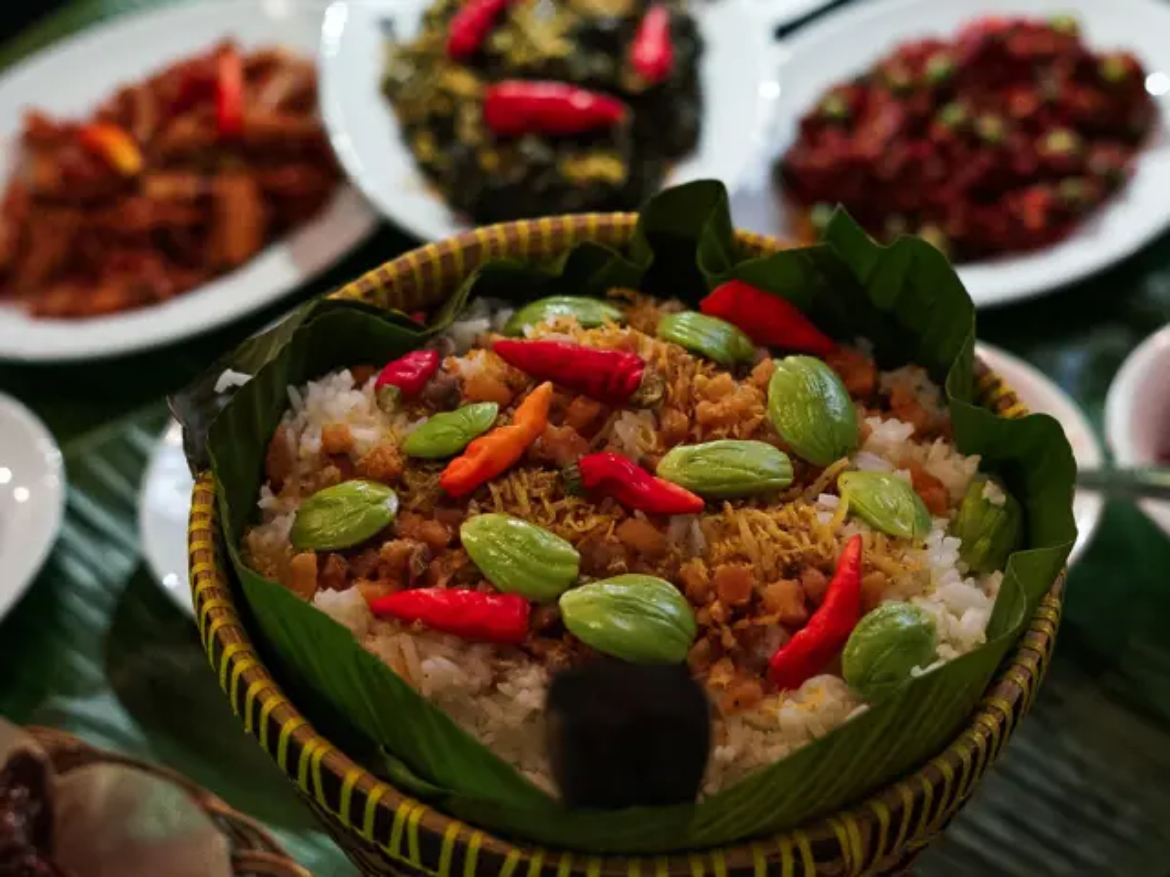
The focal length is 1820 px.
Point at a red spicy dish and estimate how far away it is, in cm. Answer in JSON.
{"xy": [973, 137], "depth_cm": 88.0}
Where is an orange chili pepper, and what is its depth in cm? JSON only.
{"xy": [499, 444], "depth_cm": 49.9}
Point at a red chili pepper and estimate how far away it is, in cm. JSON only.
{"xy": [585, 369], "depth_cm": 51.6}
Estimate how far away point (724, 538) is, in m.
0.49
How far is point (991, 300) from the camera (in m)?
0.78
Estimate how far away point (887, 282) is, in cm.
54.7
